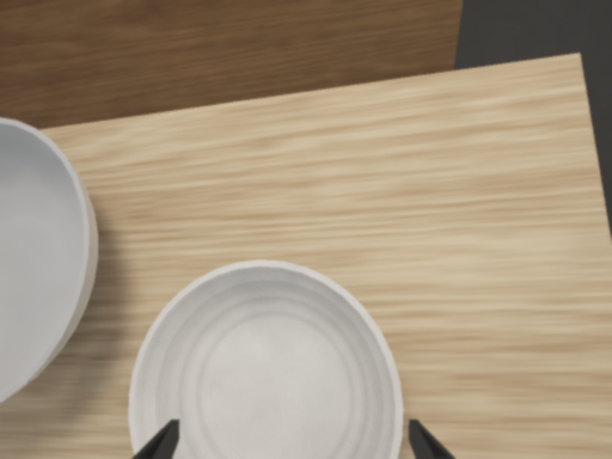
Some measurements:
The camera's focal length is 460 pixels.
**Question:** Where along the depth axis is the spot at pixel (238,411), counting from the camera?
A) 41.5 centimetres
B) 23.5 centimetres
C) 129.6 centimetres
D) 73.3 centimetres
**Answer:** B

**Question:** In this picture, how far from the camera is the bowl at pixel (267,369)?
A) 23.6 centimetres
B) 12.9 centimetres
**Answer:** A

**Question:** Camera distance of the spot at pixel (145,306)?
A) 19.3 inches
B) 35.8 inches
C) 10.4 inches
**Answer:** C

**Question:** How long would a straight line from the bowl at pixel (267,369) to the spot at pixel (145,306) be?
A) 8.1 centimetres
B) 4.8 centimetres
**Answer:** A

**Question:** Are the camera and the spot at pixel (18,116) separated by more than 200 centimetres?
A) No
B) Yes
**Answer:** A

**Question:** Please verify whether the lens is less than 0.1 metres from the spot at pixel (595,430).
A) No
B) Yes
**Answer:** A

